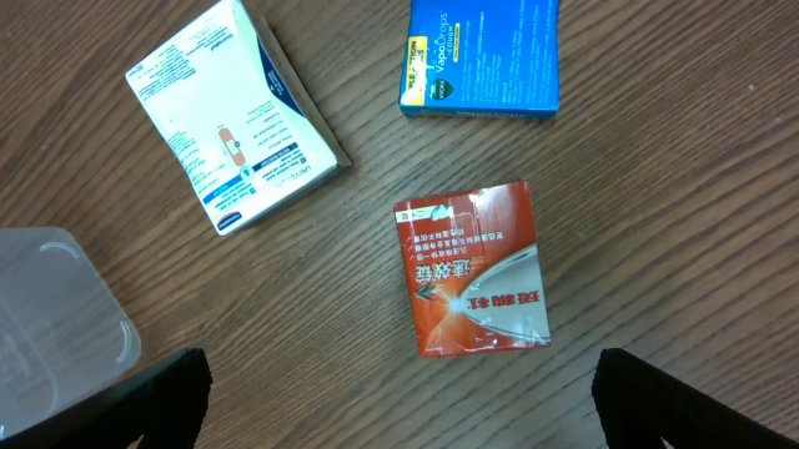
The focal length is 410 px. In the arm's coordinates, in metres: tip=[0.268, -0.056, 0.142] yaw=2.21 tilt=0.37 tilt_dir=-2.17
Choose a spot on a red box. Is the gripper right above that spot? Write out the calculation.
Red box: at (467, 231)
Where the gripper would land: (426, 270)
Gap right in the picture ≈ 0.021 m
Gap up in the picture ≈ 0.022 m
Picture right, in the arm's axes = (cos(yaw), sin(yaw)) = (cos(2.21), sin(2.21)) = (-0.597, 0.803)
Picture up, in the arm's axes = (-sin(yaw), cos(yaw)) = (-0.803, -0.597)
Move = gap right · picture right + gap up · picture up = 0.021 · (-0.597, 0.803) + 0.022 · (-0.803, -0.597) = (-0.030, 0.004) m
New position = tip + move = (0.268, -0.056) + (-0.030, 0.004) = (0.238, -0.052) m
Length of the move = √((-0.030)² + 0.004²) = 0.030 m
Lined up (within 0.02 m)? 0.030 ≥ 0.02, so no
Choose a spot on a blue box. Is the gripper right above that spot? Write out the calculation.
Blue box: at (481, 49)
Where the gripper would land: (426, 270)
Gap right in the picture ≈ 0.026 m
Gap up in the picture ≈ 0.114 m
Picture right, in the arm's axes = (cos(yaw), sin(yaw)) = (cos(2.21), sin(2.21)) = (-0.597, 0.803)
Picture up, in the arm's axes = (-sin(yaw), cos(yaw)) = (-0.803, -0.597)
Move = gap right · picture right + gap up · picture up = 0.026 · (-0.597, 0.803) + 0.114 · (-0.803, -0.597) = (-0.107, -0.047) m
New position = tip + move = (0.268, -0.056) + (-0.107, -0.047) = (0.161, -0.103) m
Length of the move = √((-0.107)² + (-0.047)²) = 0.117 m
Lined up (within 0.02 m)? 0.117 ≥ 0.02, so no
